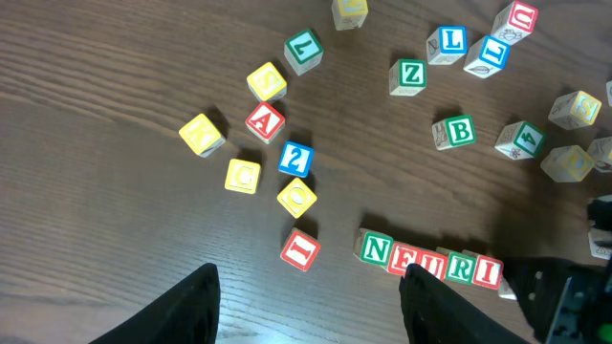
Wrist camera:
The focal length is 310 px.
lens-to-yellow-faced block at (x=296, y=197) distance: 31 centimeters.
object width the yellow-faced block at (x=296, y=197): 3 centimeters.
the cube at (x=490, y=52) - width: 4 centimeters.
